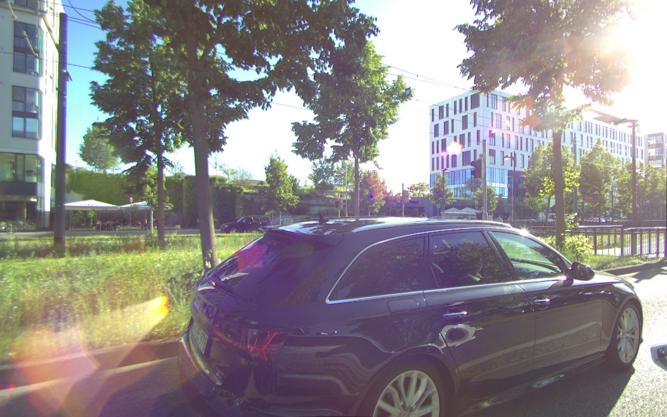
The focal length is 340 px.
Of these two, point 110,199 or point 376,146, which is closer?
point 376,146

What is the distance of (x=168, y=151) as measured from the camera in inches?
648

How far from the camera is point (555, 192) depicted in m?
10.3

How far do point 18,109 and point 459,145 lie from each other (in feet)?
217

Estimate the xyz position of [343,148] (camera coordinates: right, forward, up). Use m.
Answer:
(0.41, 20.24, 3.53)

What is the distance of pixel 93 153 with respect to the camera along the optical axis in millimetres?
46667

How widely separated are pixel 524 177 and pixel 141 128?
30184mm

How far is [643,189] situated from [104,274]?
52256 millimetres

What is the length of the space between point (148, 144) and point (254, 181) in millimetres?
39947

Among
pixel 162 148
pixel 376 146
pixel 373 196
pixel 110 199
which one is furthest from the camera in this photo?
pixel 110 199

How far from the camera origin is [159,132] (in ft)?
49.9

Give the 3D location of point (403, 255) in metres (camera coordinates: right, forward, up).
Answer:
(0.46, 2.33, -0.29)

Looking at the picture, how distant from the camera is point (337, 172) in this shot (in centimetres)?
6071

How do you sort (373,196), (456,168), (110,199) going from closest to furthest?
1. (373,196)
2. (110,199)
3. (456,168)

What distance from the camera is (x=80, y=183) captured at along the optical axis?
4283 centimetres

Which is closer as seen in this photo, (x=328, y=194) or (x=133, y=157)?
(x=133, y=157)

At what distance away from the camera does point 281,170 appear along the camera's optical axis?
1149 inches

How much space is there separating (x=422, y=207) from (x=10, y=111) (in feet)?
212

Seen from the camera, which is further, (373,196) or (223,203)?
(223,203)

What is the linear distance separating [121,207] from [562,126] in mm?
44449

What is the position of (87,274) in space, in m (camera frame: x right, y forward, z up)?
(-4.26, 5.84, -1.04)

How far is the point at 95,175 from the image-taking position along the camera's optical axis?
4366 cm

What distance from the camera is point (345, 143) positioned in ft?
66.8
